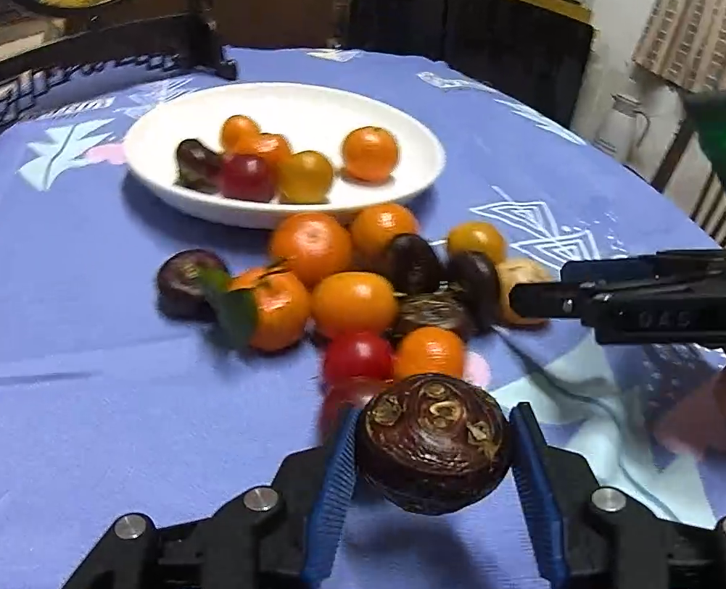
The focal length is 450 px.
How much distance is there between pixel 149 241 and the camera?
26.3cm

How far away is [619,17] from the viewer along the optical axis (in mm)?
1315

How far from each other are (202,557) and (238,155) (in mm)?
251

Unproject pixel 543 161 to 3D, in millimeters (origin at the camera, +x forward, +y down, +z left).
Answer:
(461, -154, -200)

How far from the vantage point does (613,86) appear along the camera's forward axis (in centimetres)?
142.5

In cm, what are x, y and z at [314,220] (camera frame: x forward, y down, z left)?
(23.5, -3.9, 2.6)

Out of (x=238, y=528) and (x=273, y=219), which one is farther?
(x=273, y=219)

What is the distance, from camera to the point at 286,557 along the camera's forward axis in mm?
66

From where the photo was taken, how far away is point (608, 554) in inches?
2.27

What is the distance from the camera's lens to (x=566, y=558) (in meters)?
0.059

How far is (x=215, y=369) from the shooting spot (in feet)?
0.650

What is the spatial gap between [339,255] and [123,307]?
4.81 inches

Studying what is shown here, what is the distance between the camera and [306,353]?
8.39 inches

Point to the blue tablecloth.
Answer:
(41,409)

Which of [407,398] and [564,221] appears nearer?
[407,398]

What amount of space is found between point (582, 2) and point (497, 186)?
1701 millimetres

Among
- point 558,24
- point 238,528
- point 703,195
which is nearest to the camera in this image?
point 238,528

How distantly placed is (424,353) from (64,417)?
16.5cm
